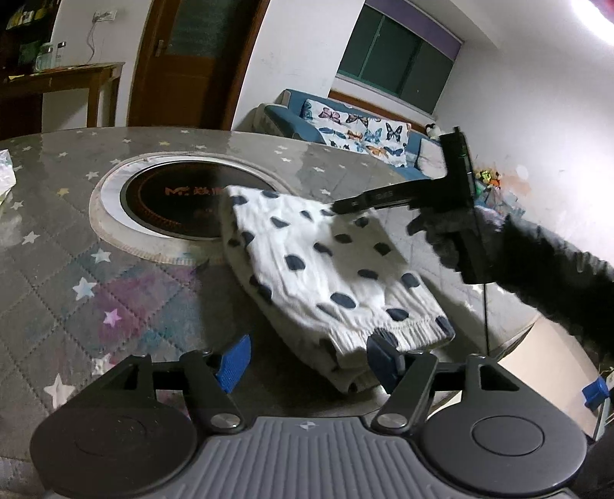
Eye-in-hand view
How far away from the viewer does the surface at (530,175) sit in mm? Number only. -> 2313
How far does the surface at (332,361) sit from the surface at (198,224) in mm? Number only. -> 232
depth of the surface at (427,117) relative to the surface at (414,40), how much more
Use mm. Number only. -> 648
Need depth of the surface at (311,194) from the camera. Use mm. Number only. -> 474
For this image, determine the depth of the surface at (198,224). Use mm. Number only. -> 321
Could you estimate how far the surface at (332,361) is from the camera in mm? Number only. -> 183
